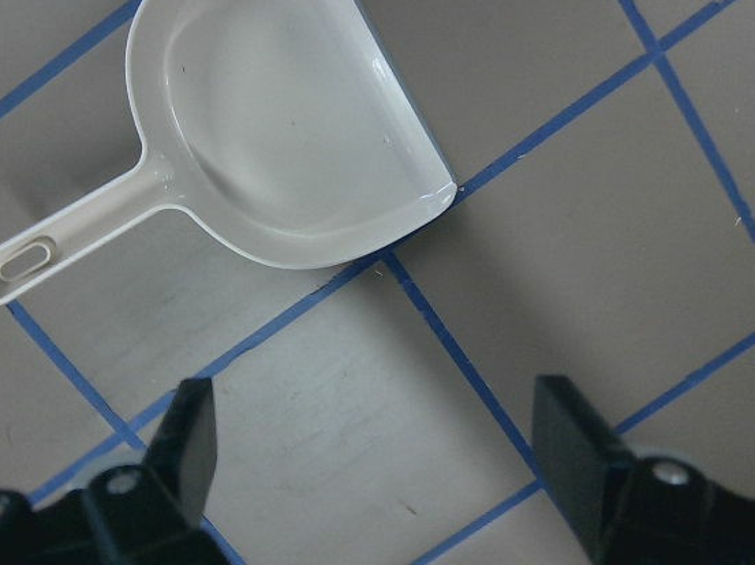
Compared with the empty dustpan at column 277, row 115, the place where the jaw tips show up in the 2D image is lower.
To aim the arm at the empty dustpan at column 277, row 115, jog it 5 centimeters left and 6 centimeters up.
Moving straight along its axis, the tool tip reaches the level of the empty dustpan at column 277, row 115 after 30 centimeters.
